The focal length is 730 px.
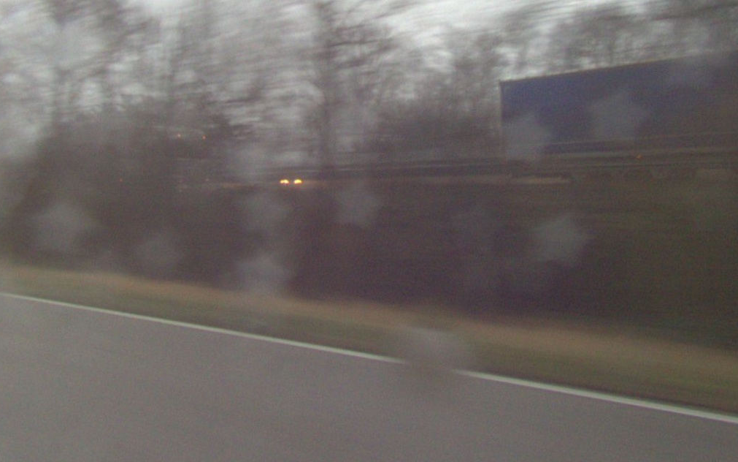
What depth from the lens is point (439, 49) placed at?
1601 centimetres

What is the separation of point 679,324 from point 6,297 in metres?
9.42

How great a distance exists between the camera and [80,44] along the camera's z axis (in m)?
24.1

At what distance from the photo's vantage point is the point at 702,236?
10610mm

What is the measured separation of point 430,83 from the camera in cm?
1767

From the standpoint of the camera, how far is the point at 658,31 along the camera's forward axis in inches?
391

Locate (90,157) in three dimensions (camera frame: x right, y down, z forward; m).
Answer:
(-7.09, -1.80, 17.88)

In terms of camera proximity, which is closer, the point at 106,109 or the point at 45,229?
the point at 45,229

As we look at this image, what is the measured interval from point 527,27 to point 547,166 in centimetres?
271

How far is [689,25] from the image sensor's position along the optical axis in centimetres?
1081

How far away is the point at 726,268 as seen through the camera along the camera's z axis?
413 inches

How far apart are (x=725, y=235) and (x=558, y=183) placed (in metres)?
2.59

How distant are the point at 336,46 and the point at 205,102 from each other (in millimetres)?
3958

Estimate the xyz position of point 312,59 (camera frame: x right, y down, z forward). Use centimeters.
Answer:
(-121, -358, 1540)

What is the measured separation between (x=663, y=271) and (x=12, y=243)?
17196mm

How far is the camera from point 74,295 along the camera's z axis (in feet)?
33.6

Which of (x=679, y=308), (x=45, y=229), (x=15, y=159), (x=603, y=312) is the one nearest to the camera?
(x=679, y=308)

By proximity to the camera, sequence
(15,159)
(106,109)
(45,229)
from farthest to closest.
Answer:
(15,159) → (106,109) → (45,229)

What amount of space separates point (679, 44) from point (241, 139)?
30.1ft

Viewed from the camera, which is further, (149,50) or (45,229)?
(149,50)

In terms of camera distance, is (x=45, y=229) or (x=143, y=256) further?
(x=45, y=229)

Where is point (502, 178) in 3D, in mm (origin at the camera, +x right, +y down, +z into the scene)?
(2338, -924, 13074)

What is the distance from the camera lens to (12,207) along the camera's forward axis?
2026 centimetres
